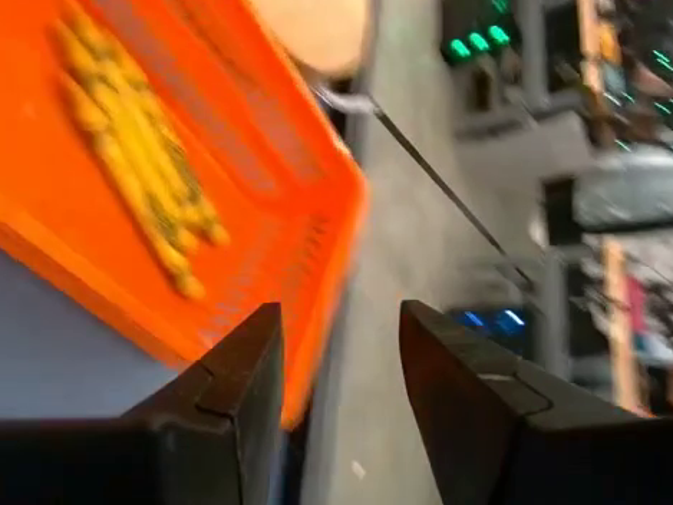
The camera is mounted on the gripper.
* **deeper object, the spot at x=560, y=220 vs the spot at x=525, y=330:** spot at x=560, y=220
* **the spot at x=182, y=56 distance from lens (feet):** 0.6
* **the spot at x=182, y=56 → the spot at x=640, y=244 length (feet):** 14.6
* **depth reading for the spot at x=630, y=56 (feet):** 9.9
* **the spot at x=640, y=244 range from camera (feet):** 12.7
